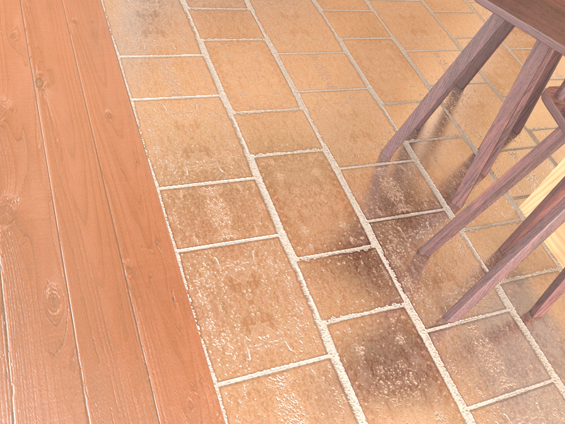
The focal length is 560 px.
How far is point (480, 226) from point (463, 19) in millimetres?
1798

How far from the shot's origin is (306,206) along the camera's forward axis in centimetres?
233

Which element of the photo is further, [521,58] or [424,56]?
[521,58]

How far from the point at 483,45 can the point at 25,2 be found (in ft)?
6.96

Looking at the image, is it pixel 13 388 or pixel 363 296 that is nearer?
pixel 13 388

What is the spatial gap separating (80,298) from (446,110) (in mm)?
2119

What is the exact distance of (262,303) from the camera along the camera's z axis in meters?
1.99

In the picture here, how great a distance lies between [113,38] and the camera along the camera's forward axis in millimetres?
2695

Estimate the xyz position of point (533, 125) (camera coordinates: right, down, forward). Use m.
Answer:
(1.39, -0.48, 3.13)

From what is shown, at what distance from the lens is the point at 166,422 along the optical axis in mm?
1655

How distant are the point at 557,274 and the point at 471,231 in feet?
1.32

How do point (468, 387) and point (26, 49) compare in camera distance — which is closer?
point (468, 387)

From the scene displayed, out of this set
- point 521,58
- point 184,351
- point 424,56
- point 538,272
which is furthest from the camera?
point 521,58

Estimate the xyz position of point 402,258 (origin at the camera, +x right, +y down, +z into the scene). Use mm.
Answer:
(489, 189, 2287)

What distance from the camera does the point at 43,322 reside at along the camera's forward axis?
1.75 m

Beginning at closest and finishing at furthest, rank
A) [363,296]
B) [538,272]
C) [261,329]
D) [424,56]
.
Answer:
[261,329], [363,296], [538,272], [424,56]

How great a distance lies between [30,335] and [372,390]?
1119 mm

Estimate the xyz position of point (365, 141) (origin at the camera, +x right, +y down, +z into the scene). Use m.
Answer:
(0.40, -0.34, 2.68)

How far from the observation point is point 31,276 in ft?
6.01

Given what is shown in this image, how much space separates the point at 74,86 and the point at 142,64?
354mm

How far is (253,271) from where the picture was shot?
206 cm

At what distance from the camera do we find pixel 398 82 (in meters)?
3.07

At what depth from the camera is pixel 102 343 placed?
69.0 inches
